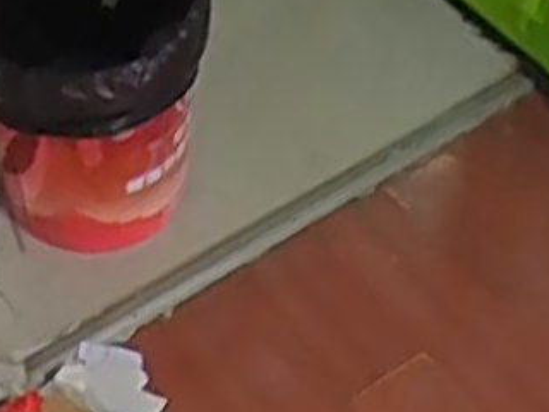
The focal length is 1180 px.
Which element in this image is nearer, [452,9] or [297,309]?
[297,309]

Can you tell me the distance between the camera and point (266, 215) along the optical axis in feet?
5.541

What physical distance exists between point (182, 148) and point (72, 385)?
35.2 centimetres

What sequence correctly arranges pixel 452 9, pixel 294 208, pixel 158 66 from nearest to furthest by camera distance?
pixel 158 66 → pixel 294 208 → pixel 452 9

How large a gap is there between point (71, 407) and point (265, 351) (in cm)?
28.9

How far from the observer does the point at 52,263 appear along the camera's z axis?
5.338 ft

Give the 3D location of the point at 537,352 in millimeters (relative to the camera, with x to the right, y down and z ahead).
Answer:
(346, 193, 1567)

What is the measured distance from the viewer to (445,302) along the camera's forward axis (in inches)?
63.36

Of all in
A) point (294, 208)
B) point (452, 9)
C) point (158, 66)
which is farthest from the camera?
point (452, 9)

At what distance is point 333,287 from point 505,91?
0.485m

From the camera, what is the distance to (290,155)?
1749 millimetres

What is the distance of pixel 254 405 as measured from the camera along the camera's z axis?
1527mm

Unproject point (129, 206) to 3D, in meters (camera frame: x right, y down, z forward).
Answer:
(-0.201, 0.001, 1.632)

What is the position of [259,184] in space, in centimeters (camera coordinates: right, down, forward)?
(-2.1, -3.1, 172.3)

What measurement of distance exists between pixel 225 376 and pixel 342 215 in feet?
0.983

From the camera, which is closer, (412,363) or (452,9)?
(412,363)

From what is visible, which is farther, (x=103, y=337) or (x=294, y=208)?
(x=294, y=208)

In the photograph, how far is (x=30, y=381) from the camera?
58.38 inches

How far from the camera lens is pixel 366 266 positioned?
1.636 metres

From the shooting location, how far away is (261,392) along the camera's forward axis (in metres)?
1.540

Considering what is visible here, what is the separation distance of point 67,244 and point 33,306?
0.099m

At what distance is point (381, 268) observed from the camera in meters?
1.636

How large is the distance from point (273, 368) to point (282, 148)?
34.5 centimetres
